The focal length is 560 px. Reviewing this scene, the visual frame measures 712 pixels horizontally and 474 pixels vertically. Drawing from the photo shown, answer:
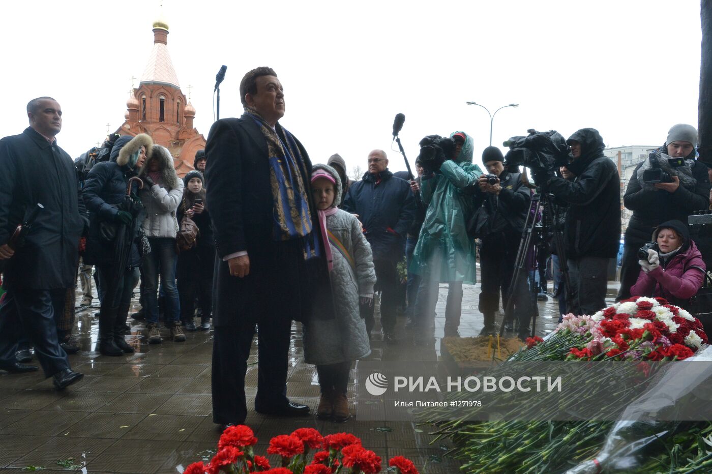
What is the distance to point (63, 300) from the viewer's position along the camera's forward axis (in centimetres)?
477

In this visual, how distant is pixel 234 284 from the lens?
310 cm

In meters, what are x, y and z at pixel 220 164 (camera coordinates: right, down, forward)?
(-0.73, -0.40, 3.02)

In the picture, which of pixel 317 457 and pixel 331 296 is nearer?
pixel 317 457

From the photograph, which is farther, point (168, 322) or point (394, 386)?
point (168, 322)

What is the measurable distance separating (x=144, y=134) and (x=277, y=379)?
10.8 feet

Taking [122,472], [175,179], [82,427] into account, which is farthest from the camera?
[175,179]

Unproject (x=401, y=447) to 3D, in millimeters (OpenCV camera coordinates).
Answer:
(237, 1096, 2906)

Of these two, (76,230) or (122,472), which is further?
(76,230)

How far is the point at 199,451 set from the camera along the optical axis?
2.85 metres

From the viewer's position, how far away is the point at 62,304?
15.5 ft

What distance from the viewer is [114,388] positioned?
4.04 metres

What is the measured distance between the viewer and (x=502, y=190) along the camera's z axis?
541 cm

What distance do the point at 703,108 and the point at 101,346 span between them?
552 cm

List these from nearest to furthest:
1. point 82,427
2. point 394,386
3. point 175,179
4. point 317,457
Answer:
point 317,457 → point 82,427 → point 394,386 → point 175,179

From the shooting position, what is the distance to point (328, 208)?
3.70m

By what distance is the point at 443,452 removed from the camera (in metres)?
2.85

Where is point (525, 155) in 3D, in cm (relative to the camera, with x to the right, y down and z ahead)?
(136, -65, 448)

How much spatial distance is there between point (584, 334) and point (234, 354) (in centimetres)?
192

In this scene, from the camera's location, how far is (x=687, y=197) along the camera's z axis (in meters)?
4.73

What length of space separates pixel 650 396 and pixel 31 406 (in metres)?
3.60

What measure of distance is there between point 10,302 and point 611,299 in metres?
8.99

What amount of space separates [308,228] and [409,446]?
51.8 inches
